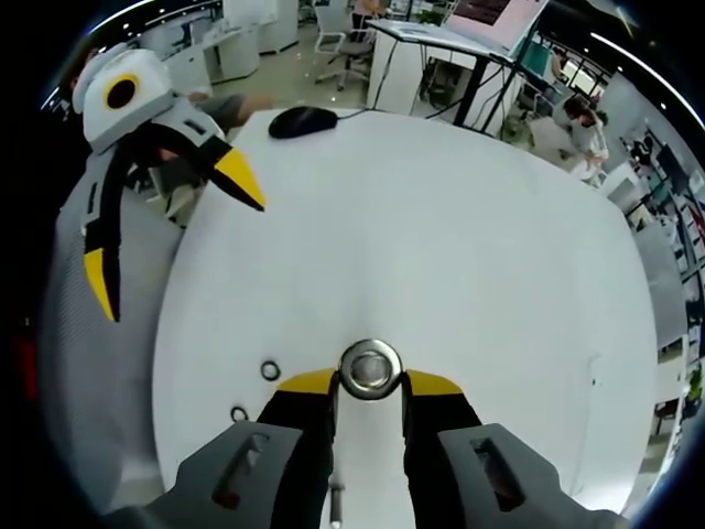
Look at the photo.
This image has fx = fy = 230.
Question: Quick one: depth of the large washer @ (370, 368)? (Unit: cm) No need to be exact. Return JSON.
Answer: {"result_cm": 13}

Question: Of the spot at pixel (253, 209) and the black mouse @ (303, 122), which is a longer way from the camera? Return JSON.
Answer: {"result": "black mouse @ (303, 122)"}

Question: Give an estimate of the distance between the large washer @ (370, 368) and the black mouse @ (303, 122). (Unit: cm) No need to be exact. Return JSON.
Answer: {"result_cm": 33}

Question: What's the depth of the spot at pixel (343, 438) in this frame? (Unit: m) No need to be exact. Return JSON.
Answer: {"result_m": 0.16}

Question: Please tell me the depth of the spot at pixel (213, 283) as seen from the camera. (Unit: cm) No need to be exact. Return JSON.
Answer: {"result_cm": 21}

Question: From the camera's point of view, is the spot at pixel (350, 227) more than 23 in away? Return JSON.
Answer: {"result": false}

